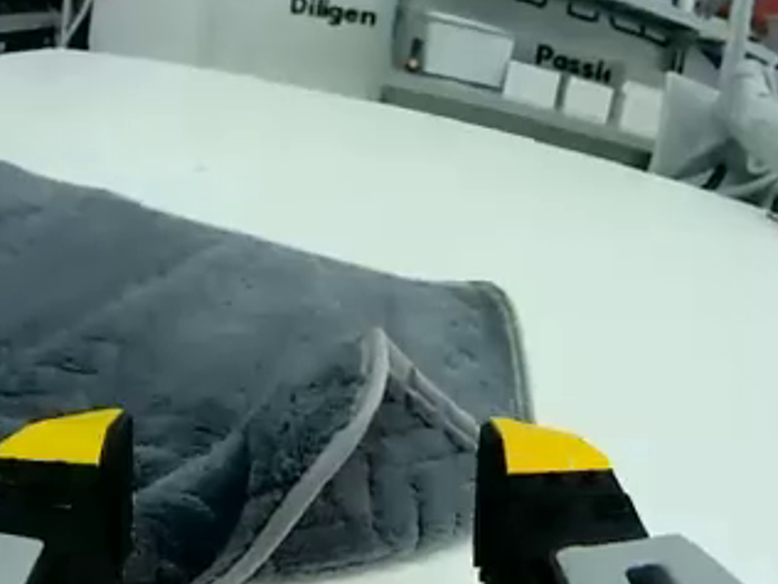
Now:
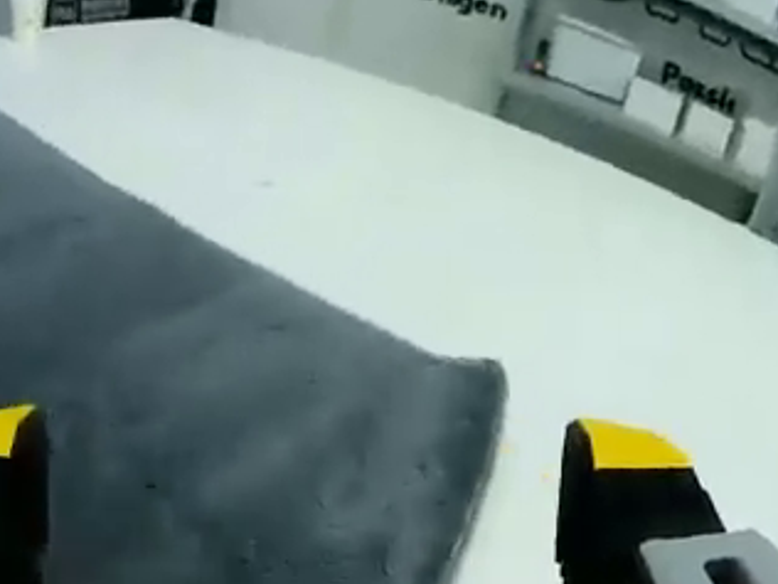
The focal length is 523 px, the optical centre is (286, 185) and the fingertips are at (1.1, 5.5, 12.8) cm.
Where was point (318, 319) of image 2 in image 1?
[301, 265]
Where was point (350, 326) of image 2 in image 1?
[333, 268]
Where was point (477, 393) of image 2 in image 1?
[474, 307]
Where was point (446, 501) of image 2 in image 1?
[489, 382]
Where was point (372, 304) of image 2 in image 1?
[346, 251]
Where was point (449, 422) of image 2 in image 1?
[459, 329]
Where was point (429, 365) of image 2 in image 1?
[419, 289]
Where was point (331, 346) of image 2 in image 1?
[319, 285]
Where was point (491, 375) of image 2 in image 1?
[482, 293]
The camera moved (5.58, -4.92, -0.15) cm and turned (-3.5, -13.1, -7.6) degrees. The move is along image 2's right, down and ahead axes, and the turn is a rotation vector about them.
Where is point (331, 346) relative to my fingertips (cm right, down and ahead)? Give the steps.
In image 1: (319, 285)
Lens distortion: small
Corrected for the turn = (319, 285) rotated by (3.5, 13.1, 7.6) degrees = (430, 267)
Shift in x = 430 - 331 = 99 px
Pixels from centre = 430 - 286 = 144 px
Depth = (focal length * move right - pixels from centre * move ahead) / shift = (523 * 5.58 - 144 * (-0.15)) / 99 = (2918.34 - (-21.6)) / 99 = 2939.94 / 99 = 29.7 cm
Right of the camera ≈ 2.6 cm
Down from the camera ≈ 9.5 cm
Offset = (right, down, depth) - fingertips = (2.6, 9.5, 29.7) - (1.1, 5.5, 12.8) = (1.5, 4.0, 16.9) cm
Is that point where the fingertips would close? no
